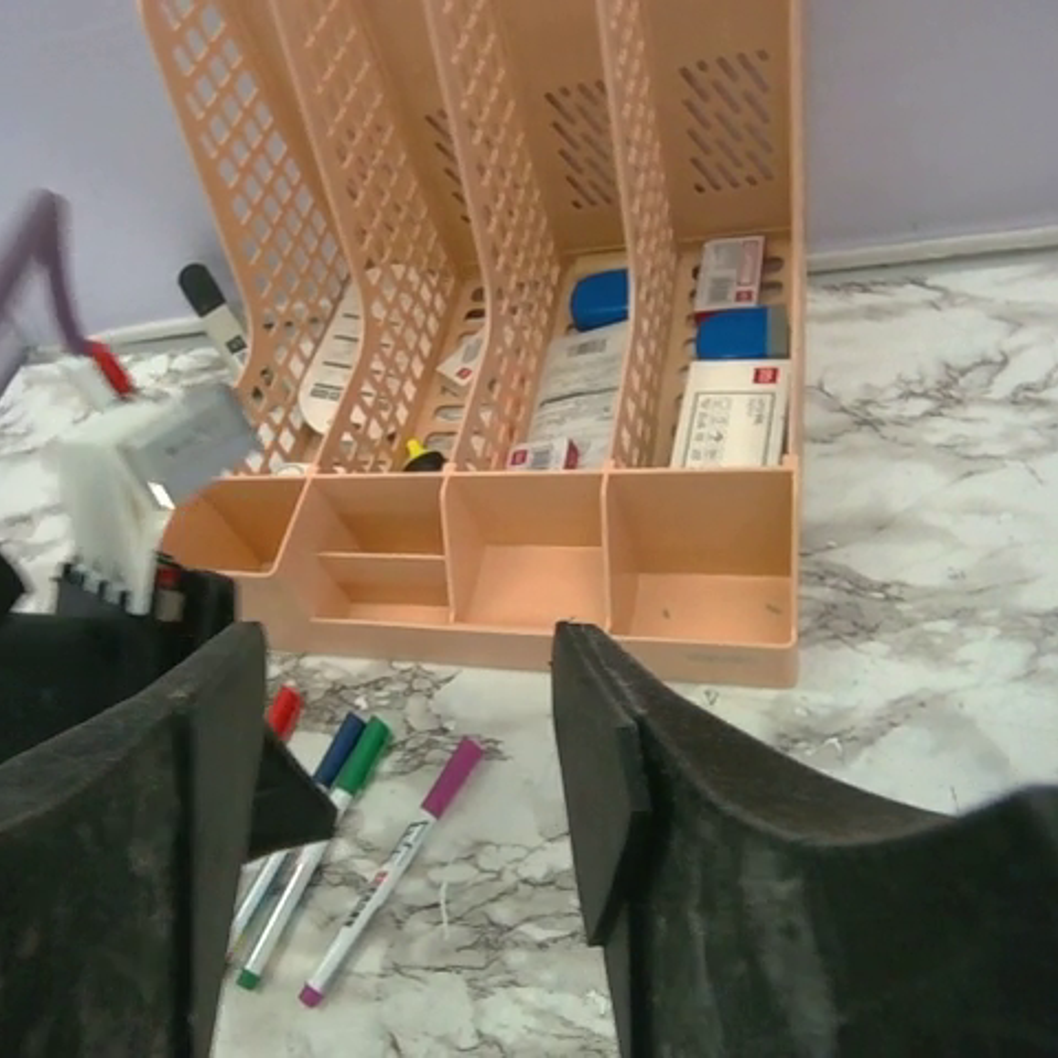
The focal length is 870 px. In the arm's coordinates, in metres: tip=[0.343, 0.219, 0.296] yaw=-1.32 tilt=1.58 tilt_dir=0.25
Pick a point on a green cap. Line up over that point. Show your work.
Green cap: at (373, 739)
Going straight down, the gripper lands at: (653, 988)
Offset right in the picture ≈ -0.123 m
Offset up in the picture ≈ 0.125 m
Picture right, in the arm's axes = (cos(yaw), sin(yaw)) = (cos(-1.32), sin(-1.32)) = (0.248, -0.969)
Picture up, in the arm's axes = (-sin(yaw), cos(yaw)) = (0.969, 0.248)
Move = offset right × picture right + offset up × picture up = -0.123 × (0.248, -0.969) + 0.125 × (0.969, 0.248) = (0.091, 0.150) m
Target = tip + move = (0.343, 0.219) + (0.091, 0.150) = (0.434, 0.369) m
Distance to move = √(0.091² + 0.150²) = 0.175 m
Lined up to begin with (within 0.02 m)? 0.175 ≥ 0.02, so no
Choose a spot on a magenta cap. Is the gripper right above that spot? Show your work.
Magenta cap: at (468, 754)
Going straight down, the gripper lands at: (653, 988)
Offset right in the picture ≈ -0.072 m
Offset up in the picture ≈ 0.109 m
Picture right, in the arm's axes = (cos(yaw), sin(yaw)) = (cos(-1.32), sin(-1.32)) = (0.248, -0.969)
Picture up, in the arm's axes = (-sin(yaw), cos(yaw)) = (0.969, 0.248)
Move = offset right × picture right + offset up × picture up = -0.072 × (0.248, -0.969) + 0.109 × (0.969, 0.248) = (0.088, 0.097) m
Target = tip + move = (0.343, 0.219) + (0.088, 0.097) = (0.431, 0.316) m
Distance to move = √(0.088² + 0.097²) = 0.131 m
Lined up (within 0.02 m)? 0.131 ≥ 0.02, so no
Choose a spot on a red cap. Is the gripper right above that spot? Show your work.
Red cap: at (285, 706)
Going straight down, the gripper lands at: (653, 988)
Offset right in the picture ≈ -0.176 m
Offset up in the picture ≈ 0.154 m
Picture right, in the arm's axes = (cos(yaw), sin(yaw)) = (cos(-1.32), sin(-1.32)) = (0.248, -0.969)
Picture up, in the arm's axes = (-sin(yaw), cos(yaw)) = (0.969, 0.248)
Move = offset right × picture right + offset up × picture up = -0.176 × (0.248, -0.969) + 0.154 × (0.969, 0.248) = (0.106, 0.209) m
Target = tip + move = (0.343, 0.219) + (0.106, 0.209) = (0.449, 0.428) m
Distance to move = √(0.106² + 0.209²) = 0.234 m
Lined up (within 0.02 m)? 0.234 ≥ 0.02, so no
